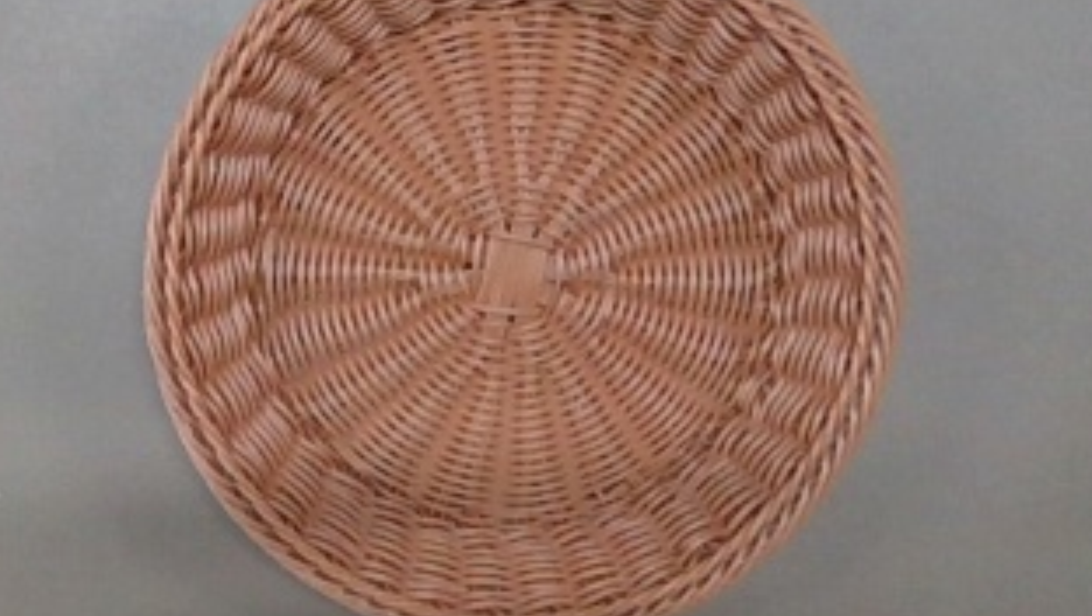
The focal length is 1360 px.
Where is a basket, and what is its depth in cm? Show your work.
Pixel: (526, 239)
Endpoints: (148, 267), (901, 267)
Size in pixels = 901 - 148 = 753 px
Physical size ~ 29.1 cm
Depth = focal length * physical size / size in pixels = 1360 * 29.1 / 753 = 52.6 cm
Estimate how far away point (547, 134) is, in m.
0.561
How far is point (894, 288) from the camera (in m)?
0.523
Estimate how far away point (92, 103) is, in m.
0.578
